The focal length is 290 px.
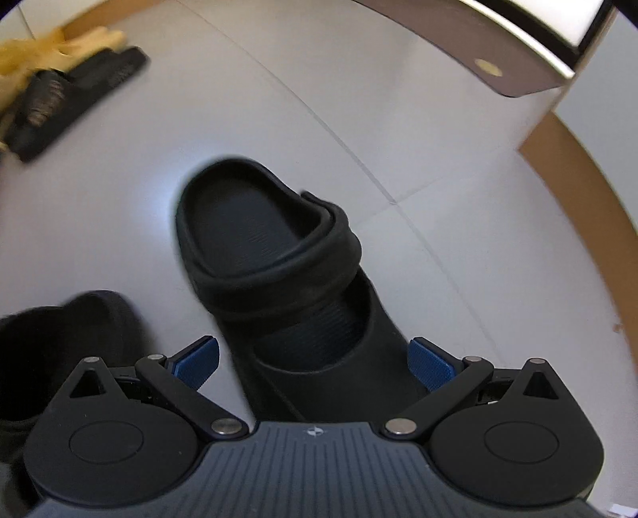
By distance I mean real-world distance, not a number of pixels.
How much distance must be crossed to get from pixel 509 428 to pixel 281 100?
1.157 ft

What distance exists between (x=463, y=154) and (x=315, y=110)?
0.179 m

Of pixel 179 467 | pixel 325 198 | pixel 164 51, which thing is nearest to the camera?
pixel 179 467

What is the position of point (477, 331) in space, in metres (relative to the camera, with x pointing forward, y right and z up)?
(0.235, 0.146, -0.056)

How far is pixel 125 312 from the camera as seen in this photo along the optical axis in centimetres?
20.4

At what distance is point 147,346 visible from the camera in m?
0.213

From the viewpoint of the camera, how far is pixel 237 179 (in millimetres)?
193

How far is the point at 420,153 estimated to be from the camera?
29.1 cm

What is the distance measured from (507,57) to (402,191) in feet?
1.757

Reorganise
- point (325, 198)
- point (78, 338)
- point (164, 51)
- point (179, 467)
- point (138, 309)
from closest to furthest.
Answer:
point (179, 467), point (78, 338), point (138, 309), point (325, 198), point (164, 51)

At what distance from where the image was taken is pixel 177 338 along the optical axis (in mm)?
217

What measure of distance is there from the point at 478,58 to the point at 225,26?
18.24 inches

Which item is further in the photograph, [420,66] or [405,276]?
[420,66]

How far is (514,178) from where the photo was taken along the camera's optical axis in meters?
0.295

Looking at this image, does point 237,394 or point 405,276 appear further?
point 405,276

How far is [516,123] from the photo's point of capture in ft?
1.098

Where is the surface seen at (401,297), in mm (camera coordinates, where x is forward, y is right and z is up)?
(240, 71, -24)

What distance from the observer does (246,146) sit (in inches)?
10.92

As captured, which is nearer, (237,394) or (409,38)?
(237,394)

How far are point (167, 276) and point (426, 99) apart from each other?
0.369 metres

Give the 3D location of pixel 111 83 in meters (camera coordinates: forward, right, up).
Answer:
(0.304, -0.314, 0.285)

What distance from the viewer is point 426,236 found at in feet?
0.850

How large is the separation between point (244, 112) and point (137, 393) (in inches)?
12.06
